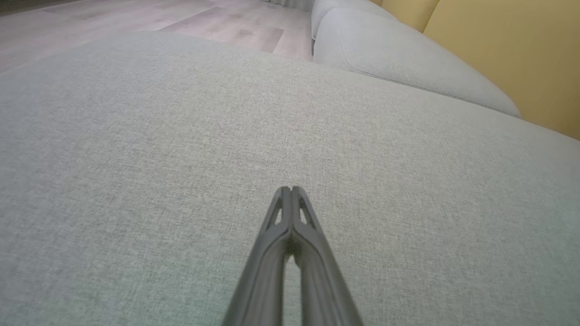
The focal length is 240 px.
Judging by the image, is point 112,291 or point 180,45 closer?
point 112,291

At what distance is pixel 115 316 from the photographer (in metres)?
0.109

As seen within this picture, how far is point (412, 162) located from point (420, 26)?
167.6 cm

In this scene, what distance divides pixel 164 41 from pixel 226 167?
29.6cm

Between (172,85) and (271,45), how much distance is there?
1656 millimetres

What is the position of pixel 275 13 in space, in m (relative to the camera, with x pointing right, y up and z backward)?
(-0.161, 1.653, -2.661)

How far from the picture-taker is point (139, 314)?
0.111m

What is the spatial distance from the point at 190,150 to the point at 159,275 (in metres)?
0.093

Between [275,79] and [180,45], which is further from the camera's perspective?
[180,45]

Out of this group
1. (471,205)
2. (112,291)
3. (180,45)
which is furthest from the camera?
(180,45)

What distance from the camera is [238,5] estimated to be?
2.629 meters

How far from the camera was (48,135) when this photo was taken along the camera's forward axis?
17.1cm

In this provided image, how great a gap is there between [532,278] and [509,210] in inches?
2.43

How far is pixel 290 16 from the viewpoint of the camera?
271.3 centimetres

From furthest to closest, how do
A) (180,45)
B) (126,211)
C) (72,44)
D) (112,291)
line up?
(72,44), (180,45), (126,211), (112,291)

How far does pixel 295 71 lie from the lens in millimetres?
347

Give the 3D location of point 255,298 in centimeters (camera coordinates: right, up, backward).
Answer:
(-0.8, -3.3, -5.6)

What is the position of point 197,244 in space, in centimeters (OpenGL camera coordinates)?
(-5.5, -4.8, -13.7)

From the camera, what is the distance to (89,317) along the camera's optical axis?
107 millimetres

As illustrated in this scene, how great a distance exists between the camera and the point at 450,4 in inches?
47.60

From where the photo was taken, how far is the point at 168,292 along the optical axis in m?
0.119

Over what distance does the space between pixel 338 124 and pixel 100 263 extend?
0.220 m

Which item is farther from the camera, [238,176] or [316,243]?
[238,176]
